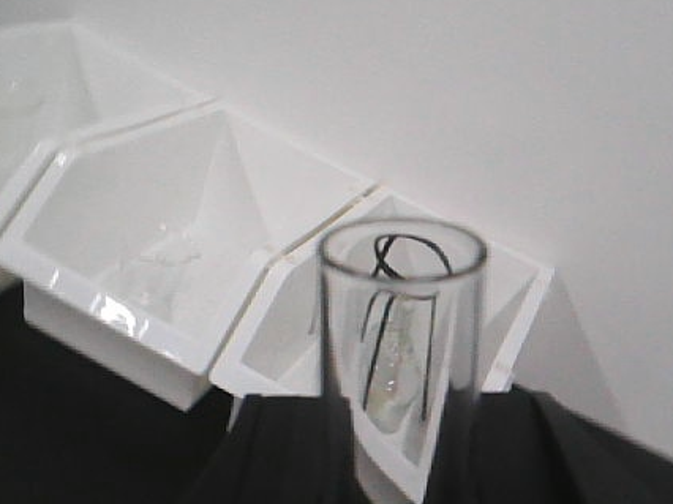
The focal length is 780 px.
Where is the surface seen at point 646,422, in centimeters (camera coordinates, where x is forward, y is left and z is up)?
(62.0, -25.1, -13.8)

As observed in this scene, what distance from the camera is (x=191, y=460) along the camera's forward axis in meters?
0.481

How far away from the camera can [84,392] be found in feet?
1.654

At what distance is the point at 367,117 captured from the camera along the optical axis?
0.623m

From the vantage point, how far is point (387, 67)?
601 mm

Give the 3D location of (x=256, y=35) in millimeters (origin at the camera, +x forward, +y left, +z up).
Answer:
(637, 64, 175)

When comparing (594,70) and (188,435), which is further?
(594,70)

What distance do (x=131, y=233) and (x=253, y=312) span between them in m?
0.179

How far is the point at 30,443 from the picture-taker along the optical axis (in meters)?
0.460

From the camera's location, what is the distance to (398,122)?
61.3 cm

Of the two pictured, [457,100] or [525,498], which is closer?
[525,498]

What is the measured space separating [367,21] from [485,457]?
1.770 feet

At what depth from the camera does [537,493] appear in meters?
0.089

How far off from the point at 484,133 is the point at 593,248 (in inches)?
4.78

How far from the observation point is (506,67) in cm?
56.5

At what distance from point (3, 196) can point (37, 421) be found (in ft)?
0.465

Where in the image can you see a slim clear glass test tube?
(402, 346)

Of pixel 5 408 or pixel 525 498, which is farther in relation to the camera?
pixel 5 408
